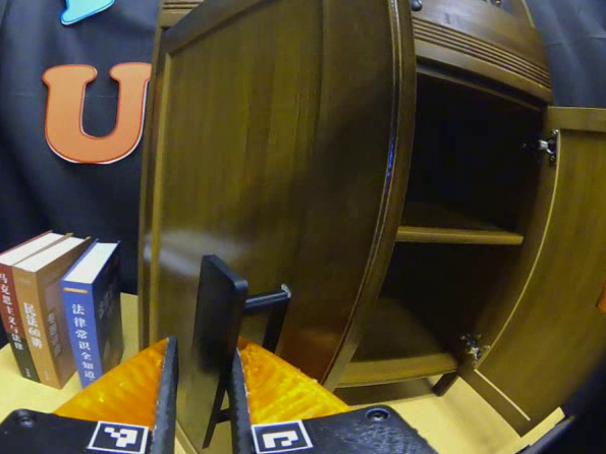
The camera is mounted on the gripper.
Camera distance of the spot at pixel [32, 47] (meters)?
0.50m
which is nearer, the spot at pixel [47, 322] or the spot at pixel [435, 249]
the spot at pixel [47, 322]
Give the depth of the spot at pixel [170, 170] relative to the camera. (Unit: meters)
0.28m
